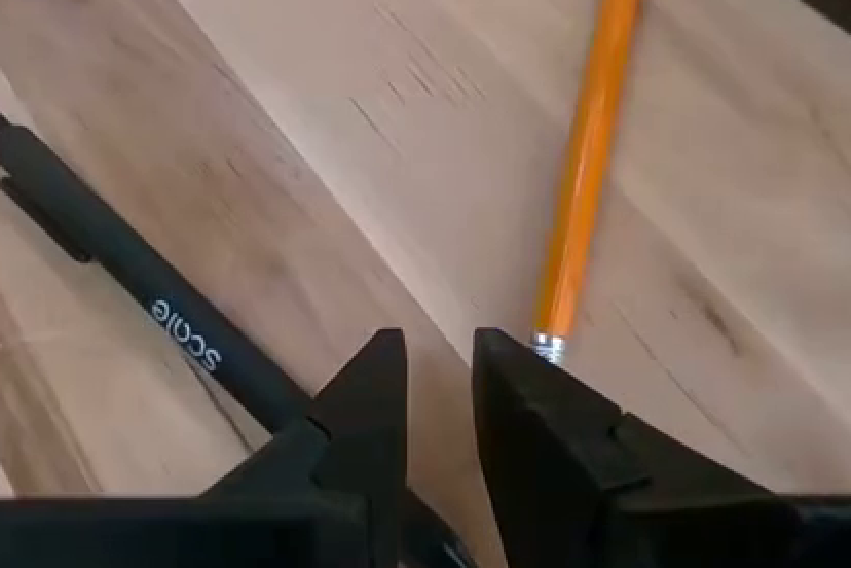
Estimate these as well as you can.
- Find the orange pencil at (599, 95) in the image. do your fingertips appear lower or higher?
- lower
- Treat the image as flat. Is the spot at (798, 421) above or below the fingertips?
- below
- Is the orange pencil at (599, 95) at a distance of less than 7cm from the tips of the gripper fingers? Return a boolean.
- true
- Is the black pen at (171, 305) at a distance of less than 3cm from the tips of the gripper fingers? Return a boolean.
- false
